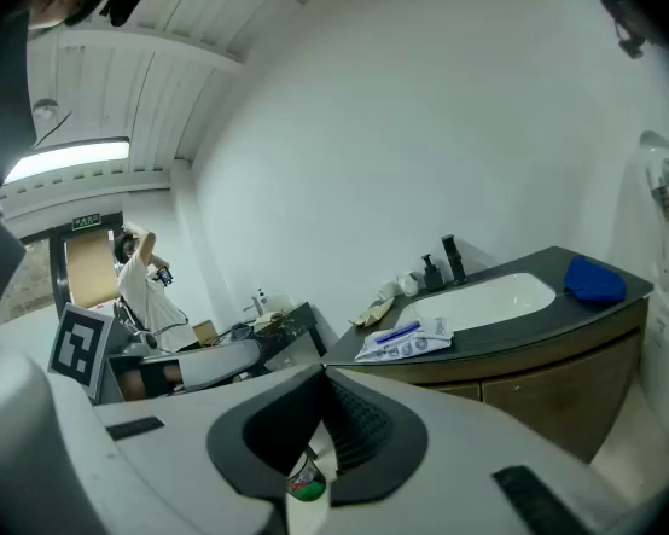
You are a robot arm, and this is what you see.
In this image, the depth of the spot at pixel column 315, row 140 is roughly 86.4cm.
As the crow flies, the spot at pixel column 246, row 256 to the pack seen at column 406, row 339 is 133.1cm.
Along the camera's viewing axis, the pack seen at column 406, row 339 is 35.6cm out.
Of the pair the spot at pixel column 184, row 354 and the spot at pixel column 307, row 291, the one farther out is the spot at pixel column 307, row 291.
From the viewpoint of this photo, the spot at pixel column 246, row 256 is 135.6cm away.
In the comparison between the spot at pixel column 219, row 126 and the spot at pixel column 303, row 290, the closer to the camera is the spot at pixel column 303, row 290.
